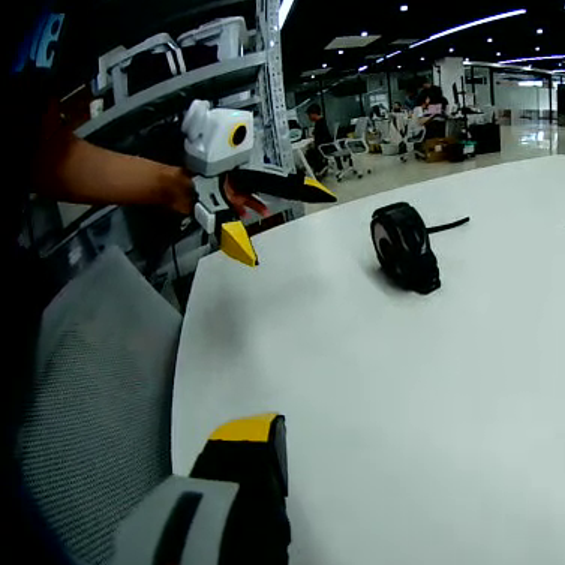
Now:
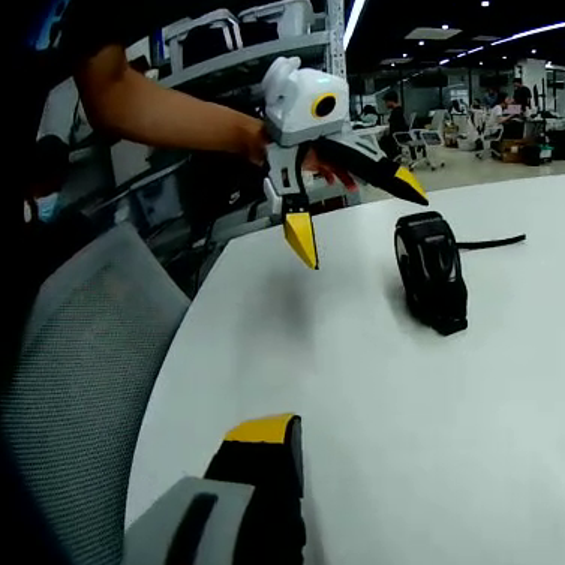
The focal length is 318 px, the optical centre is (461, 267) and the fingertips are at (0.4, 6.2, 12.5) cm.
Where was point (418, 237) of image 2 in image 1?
[396, 221]
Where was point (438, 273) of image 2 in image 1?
[415, 246]
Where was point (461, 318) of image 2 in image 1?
[436, 279]
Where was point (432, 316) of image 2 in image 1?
[412, 282]
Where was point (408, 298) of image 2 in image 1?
[388, 274]
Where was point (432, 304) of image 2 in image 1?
[412, 272]
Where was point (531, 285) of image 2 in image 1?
[483, 260]
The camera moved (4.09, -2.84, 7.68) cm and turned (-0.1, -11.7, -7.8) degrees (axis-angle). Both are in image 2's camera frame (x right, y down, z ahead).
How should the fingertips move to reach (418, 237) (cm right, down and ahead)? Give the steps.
Match in image 1: (396, 221)
Lens distortion: small
Corrected for the turn = (396, 221) rotated by (0.1, 11.7, 7.8) degrees = (468, 217)
Disparity in x = 468 - 418 = 50 px
Pixels from centre = 468 - 461 = 7 px
Depth = (focal length × move right - pixels from centre × move ahead) / disparity = (318 × 4.09 - 7 × 7.68) / 50 = (1300.62 - 53.76) / 50 = 1246.86 / 50 = 24.9 cm
Right of the camera = (x - centre x) × depth / focal length = (418 - 461) × 24.9 / 318 = -3.4 cm
Down from the camera = (y - centre y) × depth / focal length = (237 - 267) × 24.9 / 318 = -2.3 cm
Offset = (right, down, depth) - fingertips = (-3.4, -2.3, 24.9) - (0.4, 6.2, 12.5) = (-3.8, -8.5, 12.4) cm
Between the fingers? no
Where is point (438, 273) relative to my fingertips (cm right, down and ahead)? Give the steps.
Match in image 1: (415, 246)
Lens distortion: small
Corrected for the turn = (415, 246) rotated by (0.1, 11.7, 7.8) degrees = (483, 244)
Disparity in x = 483 - 438 = 45 px
Pixels from centre = 483 - 461 = 22 px
Depth = (focal length × move right - pixels from centre × move ahead) / disparity = (318 × 4.09 - 22 × 7.68) / 45 = (1300.62 - 168.96) / 45 = 1131.66 / 45 = 25.1 cm
Right of the camera = (x - centre x) × depth / focal length = (438 - 461) × 25.1 / 318 = -1.8 cm
Down from the camera = (y - centre y) × depth / focal length = (273 - 267) × 25.1 / 318 = 0.5 cm
Offset = (right, down, depth) - fingertips = (-1.8, 0.5, 25.1) - (0.4, 6.2, 12.5) = (-2.2, -5.7, 12.6) cm
Between the fingers? no
